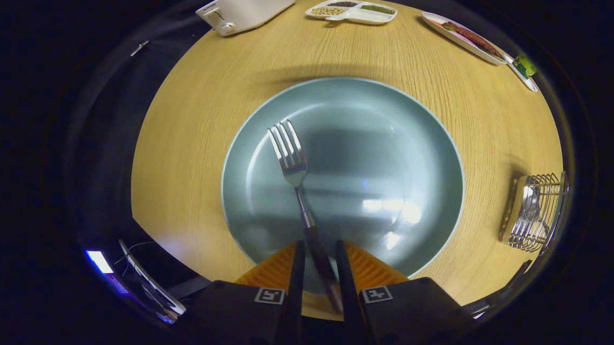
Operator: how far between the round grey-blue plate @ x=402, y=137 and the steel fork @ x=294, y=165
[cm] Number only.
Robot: 9.7
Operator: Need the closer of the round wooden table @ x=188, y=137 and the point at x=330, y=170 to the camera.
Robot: point at x=330, y=170
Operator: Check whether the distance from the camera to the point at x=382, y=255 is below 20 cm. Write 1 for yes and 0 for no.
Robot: 1
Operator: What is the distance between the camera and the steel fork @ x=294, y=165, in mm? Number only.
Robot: 150
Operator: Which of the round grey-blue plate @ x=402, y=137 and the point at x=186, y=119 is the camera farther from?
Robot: point at x=186, y=119
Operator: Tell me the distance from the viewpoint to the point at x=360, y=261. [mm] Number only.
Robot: 100
